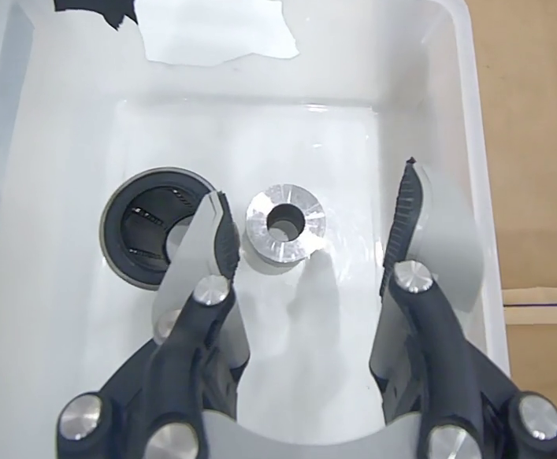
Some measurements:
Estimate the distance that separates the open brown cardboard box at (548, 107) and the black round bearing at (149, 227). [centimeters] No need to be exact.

I get 28 centimeters.

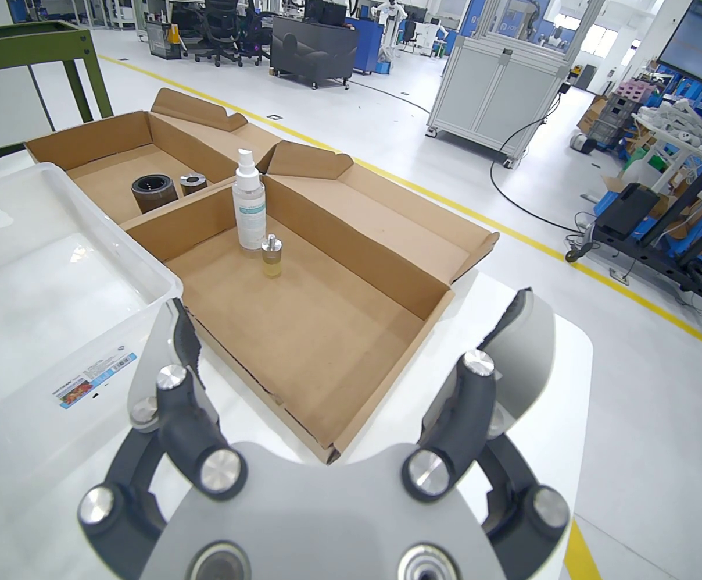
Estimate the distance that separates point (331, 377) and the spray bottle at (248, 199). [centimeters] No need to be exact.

I get 23 centimeters.

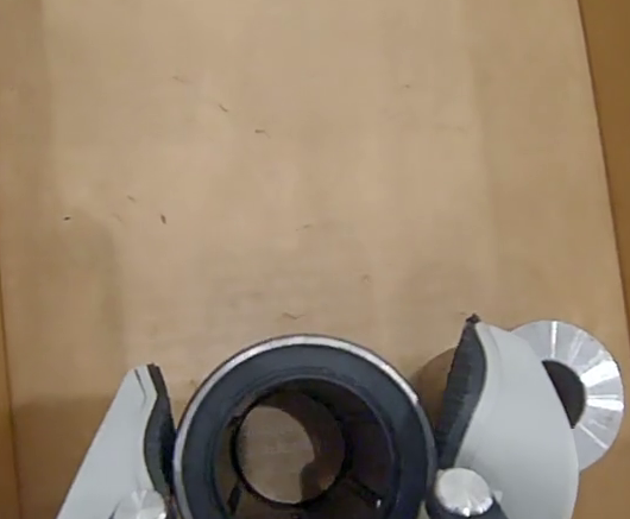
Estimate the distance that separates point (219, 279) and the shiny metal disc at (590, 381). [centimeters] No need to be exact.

I get 11 centimeters.

